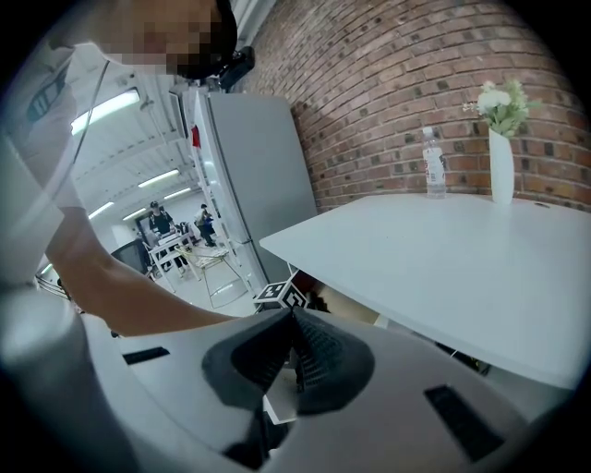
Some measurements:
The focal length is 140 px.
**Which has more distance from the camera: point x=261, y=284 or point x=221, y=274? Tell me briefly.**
Looks like point x=221, y=274.

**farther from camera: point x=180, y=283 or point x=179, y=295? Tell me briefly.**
Looks like point x=180, y=283.

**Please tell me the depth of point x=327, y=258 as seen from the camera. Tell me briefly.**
It's roughly 0.23 metres from the lens.

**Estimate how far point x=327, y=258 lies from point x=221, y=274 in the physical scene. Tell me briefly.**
Around 2.08 metres, point to point.

